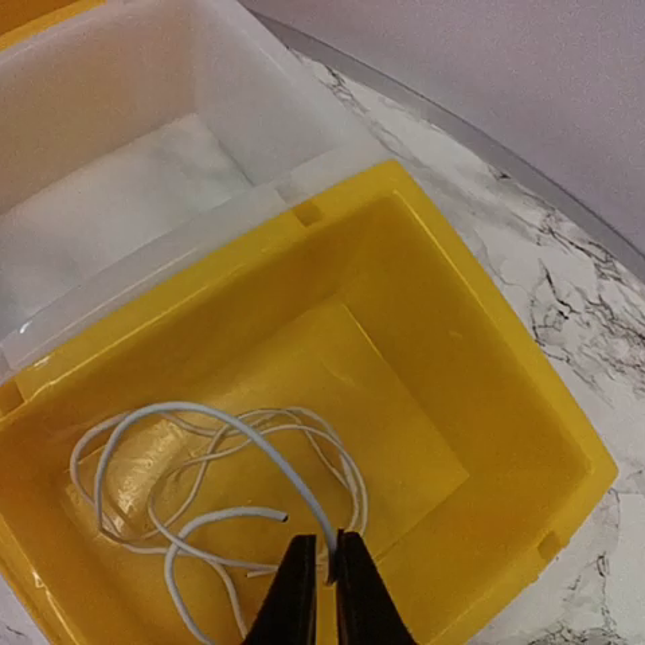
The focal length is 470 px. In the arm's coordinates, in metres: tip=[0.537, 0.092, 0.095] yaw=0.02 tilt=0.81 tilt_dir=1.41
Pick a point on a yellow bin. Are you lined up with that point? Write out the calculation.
Yellow bin: at (352, 309)
Where the gripper would land if lowered vertically: (327, 554)
Error right in the picture ≈ 0.026 m
Error up in the picture ≈ 0.086 m
Picture right, in the arm's axes = (cos(yaw), sin(yaw)) = (cos(0.02), sin(0.02)) = (1.000, 0.020)
Picture up, in the arm's axes = (-sin(yaw), cos(yaw)) = (-0.020, 1.000)
Move = error right * picture right + error up * picture up = 0.026 * (1.000, 0.020) + 0.086 * (-0.020, 1.000) = (0.024, 0.087) m
New position = tip + move = (0.537, 0.092) + (0.024, 0.087) = (0.561, 0.179) m
Distance to move = sqrt(0.024^2 + 0.087^2) = 0.090 m
Lined up (within 0.02 m)? 0.090 >= 0.02, so no
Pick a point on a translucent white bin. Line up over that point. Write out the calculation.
Translucent white bin: at (122, 141)
Where the gripper would land if lowered vertically: (327, 554)
Error right in the picture ≈ -0.084 m
Error up in the picture ≈ 0.167 m
Picture right, in the arm's axes = (cos(yaw), sin(yaw)) = (cos(0.02), sin(0.02)) = (1.000, 0.020)
Picture up, in the arm's axes = (-sin(yaw), cos(yaw)) = (-0.020, 1.000)
Move = error right * picture right + error up * picture up = -0.084 * (1.000, 0.020) + 0.167 * (-0.020, 1.000) = (-0.087, 0.165) m
New position = tip + move = (0.537, 0.092) + (-0.087, 0.165) = (0.450, 0.257) m
Distance to move = sqrt((-0.087)^2 + 0.165^2) = 0.187 m
Lined up before the move (within 0.02 m)? 0.187 >= 0.02, so no
